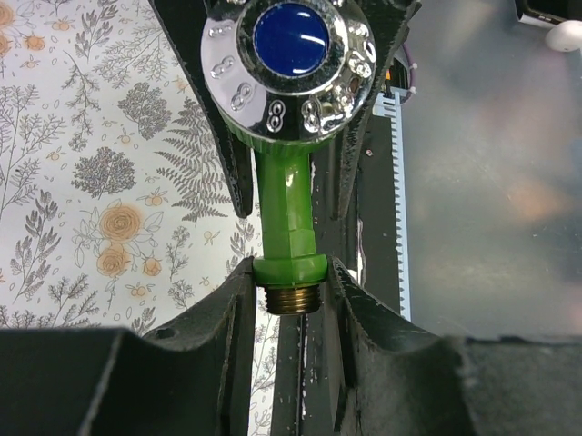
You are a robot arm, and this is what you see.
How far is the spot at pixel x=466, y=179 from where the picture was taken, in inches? It's 19.7 in away.
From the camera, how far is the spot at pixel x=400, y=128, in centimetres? 49.6 cm or so.
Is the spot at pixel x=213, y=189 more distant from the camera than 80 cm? No.
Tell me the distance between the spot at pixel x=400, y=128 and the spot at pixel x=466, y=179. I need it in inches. 4.7 in or so.
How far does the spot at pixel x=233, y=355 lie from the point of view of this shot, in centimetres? Depth: 7.9 cm.
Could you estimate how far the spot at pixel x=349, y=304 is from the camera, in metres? 0.092 m from the camera.
